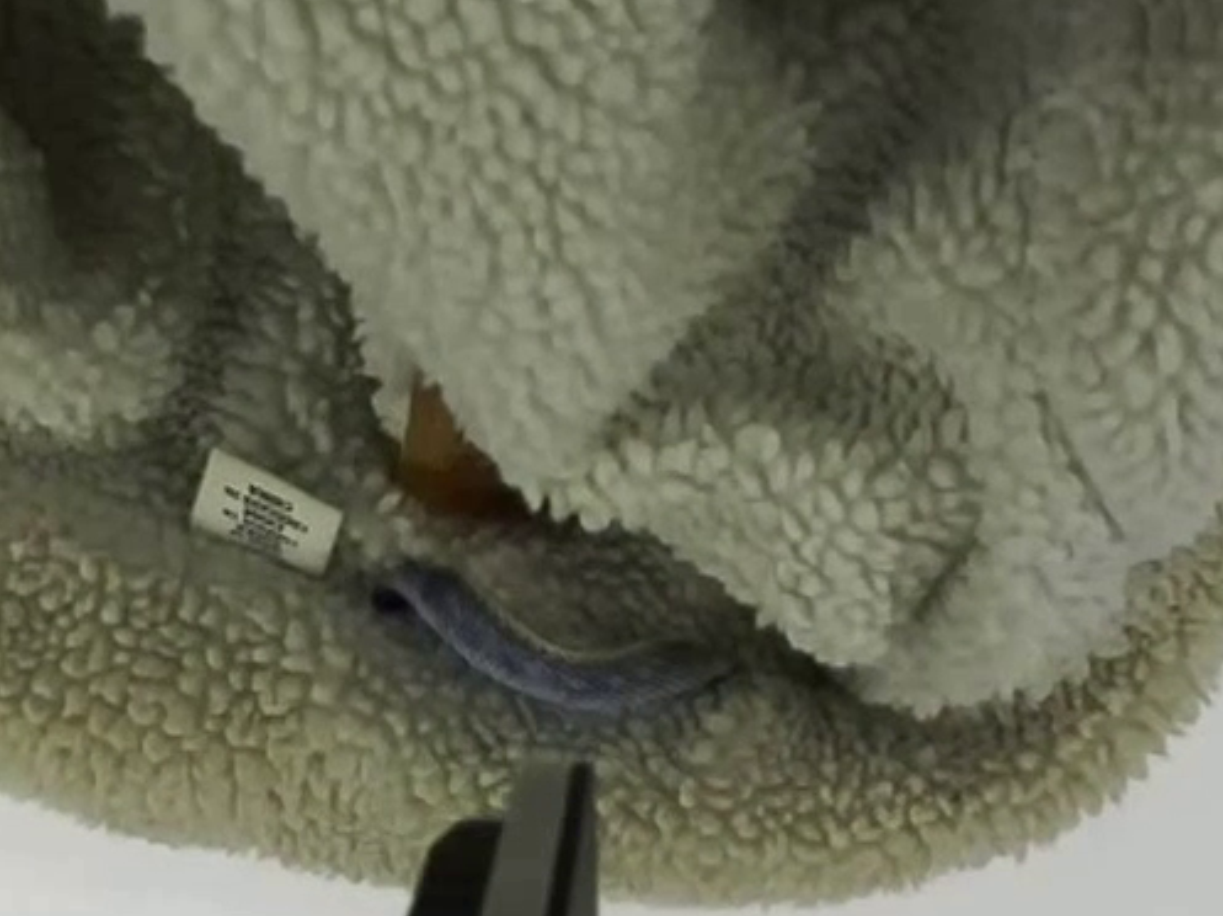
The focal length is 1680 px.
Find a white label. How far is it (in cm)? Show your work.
Pixel: (264, 508)
Edge pixels: (198, 487), (338, 540)
Size in the image = sqrt((338 - 198)^2 + (540 - 487)^2) = 150 px
Physical size: about 2.7 cm
Distance = focal length * physical size / size in the image = 1680 * 2.7 / 150 = 30.2 cm
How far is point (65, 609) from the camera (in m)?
0.291
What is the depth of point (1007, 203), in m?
0.223
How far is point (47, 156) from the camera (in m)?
0.276
